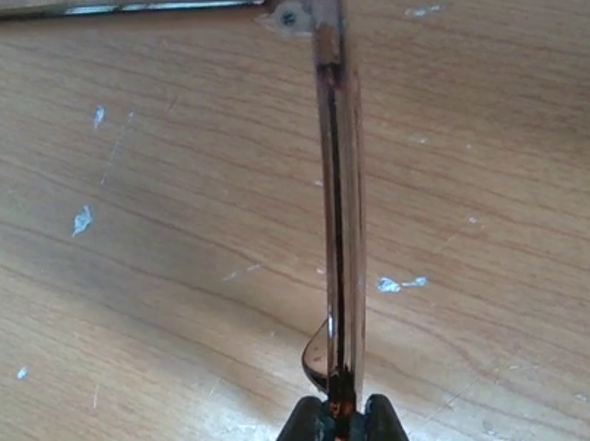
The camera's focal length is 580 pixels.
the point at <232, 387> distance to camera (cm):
19.8
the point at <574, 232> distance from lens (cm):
15.1
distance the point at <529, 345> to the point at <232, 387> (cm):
9.8
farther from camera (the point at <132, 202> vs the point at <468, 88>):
point at <132, 202>
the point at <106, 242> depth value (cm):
21.0
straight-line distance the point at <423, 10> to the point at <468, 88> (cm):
2.5
